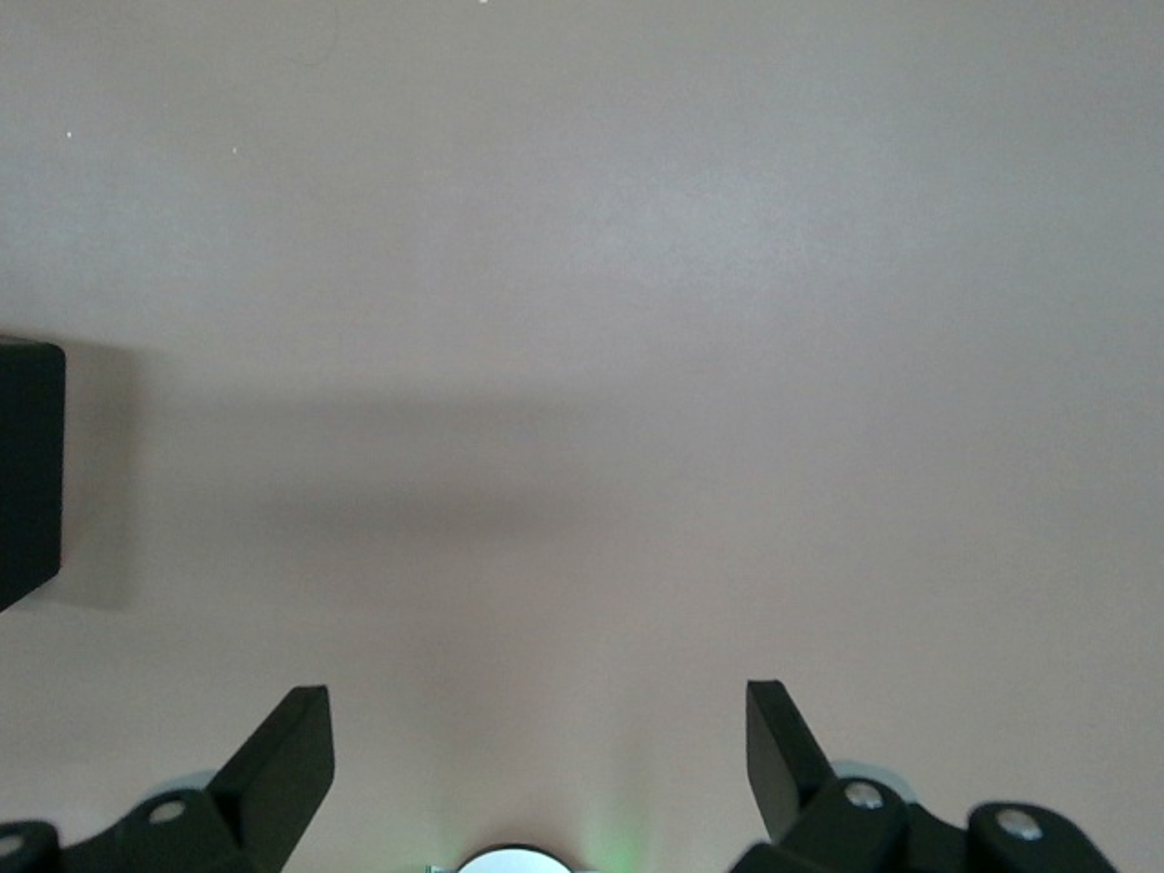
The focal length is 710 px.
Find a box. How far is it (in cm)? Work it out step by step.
Pixel: (28, 462)
Edge pixels: (33, 341), (33, 590)
Apparent span = 590 - 341 = 249 px
Real span ≈ 22.3 cm
Distance = focal length · real span / apparent span = 710 · 22.3 / 249 = 63.6 cm
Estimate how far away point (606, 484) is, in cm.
63.7
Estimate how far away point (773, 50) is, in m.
0.56
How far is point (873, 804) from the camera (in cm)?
10.1
